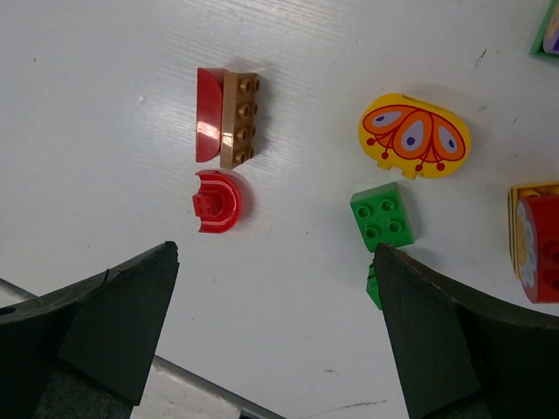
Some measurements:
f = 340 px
### Do you know how wide the red arch seen at (217, 201) is?
About 3.9cm across.

### Let me know the depth of the red-and-tan brick seen at (228, 118).
Maybe 22.5cm.

### Distance of the red arch seen at (217, 201) relative to the green brick seen at (383, 216)?
About 12.8cm.

